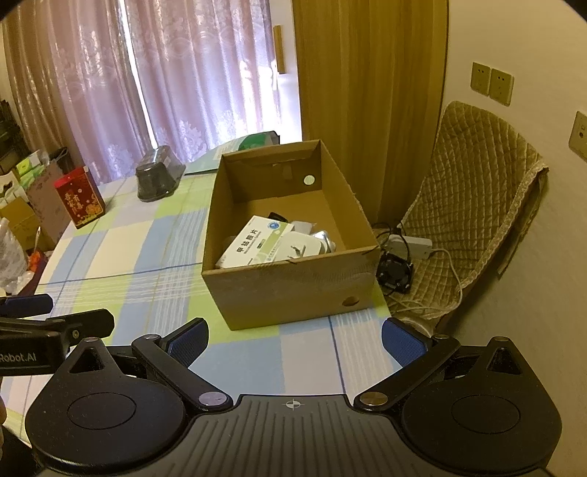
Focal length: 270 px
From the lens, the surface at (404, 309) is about 74.5 centimeters away.
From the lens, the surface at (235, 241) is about 39.2 centimeters away.
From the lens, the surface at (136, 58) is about 107.4 centimeters away.
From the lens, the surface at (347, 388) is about 31.7 centimeters away.
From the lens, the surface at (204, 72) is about 125.9 centimeters away.
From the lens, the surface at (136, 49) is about 103.8 centimeters away.
